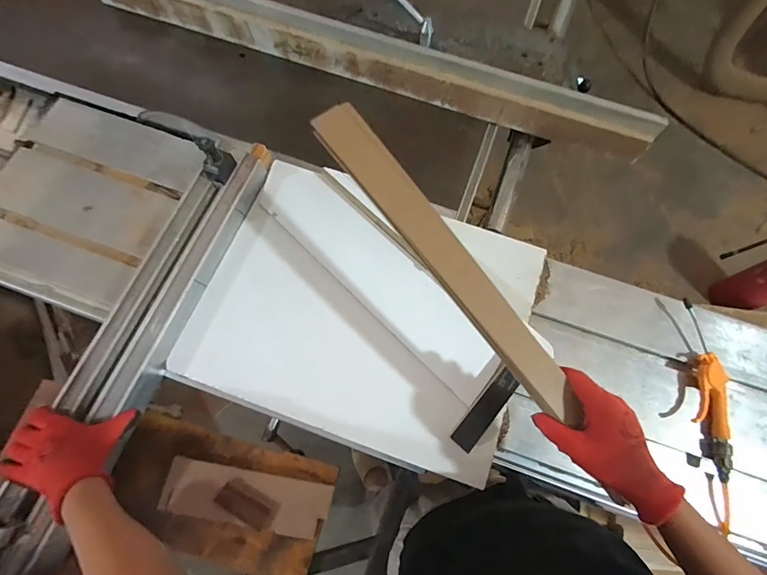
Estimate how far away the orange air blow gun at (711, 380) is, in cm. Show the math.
Edges: (684, 300), (727, 482)
Actual span ≈ 30.7 cm
Span in the image = √((727 − 684)² + (482 − 300)²) = 187 px
Focal length ≈ 370 px
Depth = focal length × actual span / span in the image = 370 × 30.7 / 187 = 60.7 cm
